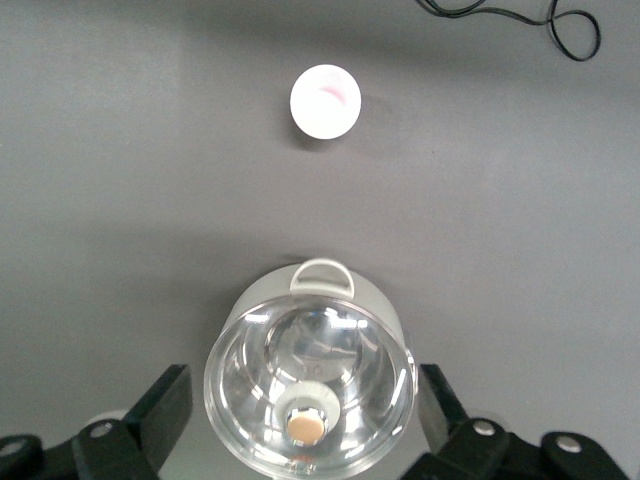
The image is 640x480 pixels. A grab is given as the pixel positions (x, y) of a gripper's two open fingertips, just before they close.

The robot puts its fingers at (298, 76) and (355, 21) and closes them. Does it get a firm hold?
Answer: No

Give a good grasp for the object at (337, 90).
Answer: [[290, 97], [358, 119]]

